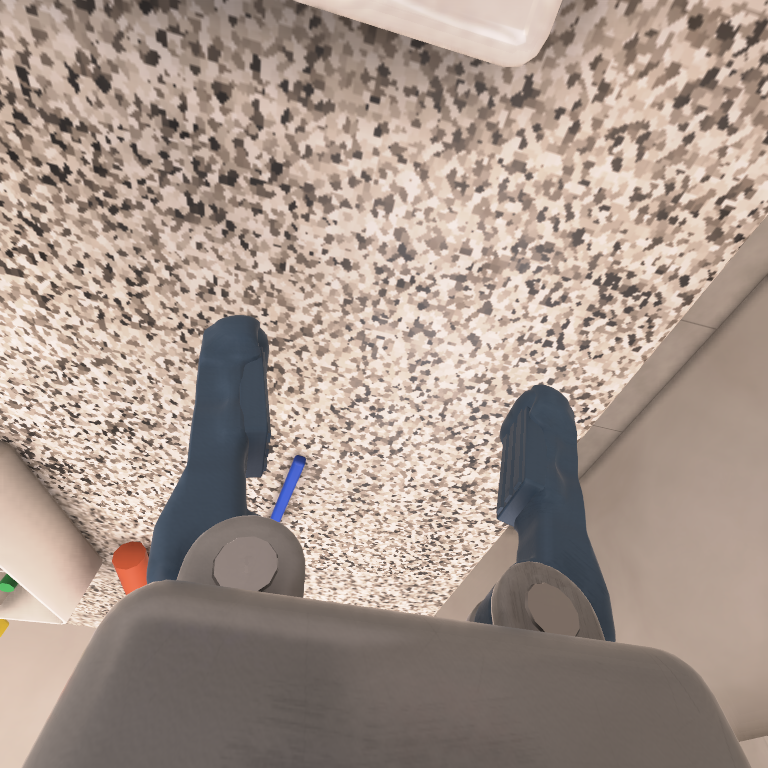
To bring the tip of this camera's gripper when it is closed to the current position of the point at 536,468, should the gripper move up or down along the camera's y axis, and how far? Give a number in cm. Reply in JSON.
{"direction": "down", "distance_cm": 2.1}

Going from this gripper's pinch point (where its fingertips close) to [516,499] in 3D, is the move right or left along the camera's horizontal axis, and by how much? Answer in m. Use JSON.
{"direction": "right", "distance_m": 0.028}

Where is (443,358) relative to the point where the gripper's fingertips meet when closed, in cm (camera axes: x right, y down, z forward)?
(3.6, -1.5, 14.3)

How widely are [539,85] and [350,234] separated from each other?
10.5 centimetres

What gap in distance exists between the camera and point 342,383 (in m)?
0.285

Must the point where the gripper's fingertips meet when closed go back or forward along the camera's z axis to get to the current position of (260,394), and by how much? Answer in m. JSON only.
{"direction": "back", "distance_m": 0.031}

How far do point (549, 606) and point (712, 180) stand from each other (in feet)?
0.718

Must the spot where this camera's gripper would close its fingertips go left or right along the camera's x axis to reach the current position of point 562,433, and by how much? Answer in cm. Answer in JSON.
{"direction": "right", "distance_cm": 4.5}

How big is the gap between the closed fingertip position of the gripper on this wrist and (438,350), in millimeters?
144

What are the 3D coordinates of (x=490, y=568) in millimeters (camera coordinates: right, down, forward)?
(454, 786, 1741)

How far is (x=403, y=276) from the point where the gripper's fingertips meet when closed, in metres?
0.123

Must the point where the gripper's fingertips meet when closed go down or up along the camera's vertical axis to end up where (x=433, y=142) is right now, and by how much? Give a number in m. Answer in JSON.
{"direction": "up", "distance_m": 0.110}

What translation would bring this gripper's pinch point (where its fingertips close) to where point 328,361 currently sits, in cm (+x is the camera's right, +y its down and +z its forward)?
(-4.0, -1.4, 15.0)

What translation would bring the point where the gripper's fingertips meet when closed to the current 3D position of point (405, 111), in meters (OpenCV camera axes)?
(0.007, -0.119, 0.058)

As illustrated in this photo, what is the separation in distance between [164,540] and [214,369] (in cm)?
4.3

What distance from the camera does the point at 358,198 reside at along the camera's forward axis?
0.674 feet

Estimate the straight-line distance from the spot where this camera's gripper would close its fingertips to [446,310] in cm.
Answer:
13.2

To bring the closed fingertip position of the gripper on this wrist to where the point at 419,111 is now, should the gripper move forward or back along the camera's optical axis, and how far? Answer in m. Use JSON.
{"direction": "forward", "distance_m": 0.057}

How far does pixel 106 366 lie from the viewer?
0.949 ft

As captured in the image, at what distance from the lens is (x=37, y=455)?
36.3 cm
